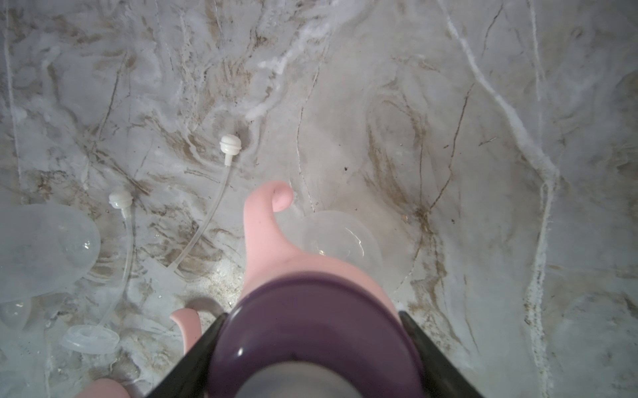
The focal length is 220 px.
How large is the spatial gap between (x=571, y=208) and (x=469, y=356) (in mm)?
136

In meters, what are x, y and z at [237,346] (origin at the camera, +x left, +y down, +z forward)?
(0.022, 0.039, 0.063)

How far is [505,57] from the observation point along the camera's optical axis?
0.178 metres

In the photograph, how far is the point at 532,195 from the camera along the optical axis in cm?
17.7

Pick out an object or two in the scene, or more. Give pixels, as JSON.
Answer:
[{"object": "collar", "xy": [296, 310]}]

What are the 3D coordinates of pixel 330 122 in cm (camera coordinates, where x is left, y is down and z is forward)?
(-1.5, -6.3, 20.1)

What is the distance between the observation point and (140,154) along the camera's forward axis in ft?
0.760

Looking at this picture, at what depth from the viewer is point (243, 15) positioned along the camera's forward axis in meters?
0.211

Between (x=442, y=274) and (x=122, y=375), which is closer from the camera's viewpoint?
(x=442, y=274)

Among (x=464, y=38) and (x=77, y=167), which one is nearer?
(x=464, y=38)

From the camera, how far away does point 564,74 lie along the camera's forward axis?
0.172m

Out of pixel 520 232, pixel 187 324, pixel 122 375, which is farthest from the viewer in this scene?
pixel 122 375

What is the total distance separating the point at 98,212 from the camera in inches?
9.49

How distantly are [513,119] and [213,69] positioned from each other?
26.8cm

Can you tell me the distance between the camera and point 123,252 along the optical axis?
0.779 ft

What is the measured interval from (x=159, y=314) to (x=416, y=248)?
263mm

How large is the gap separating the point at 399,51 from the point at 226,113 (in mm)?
165

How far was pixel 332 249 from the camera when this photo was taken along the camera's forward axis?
201 millimetres
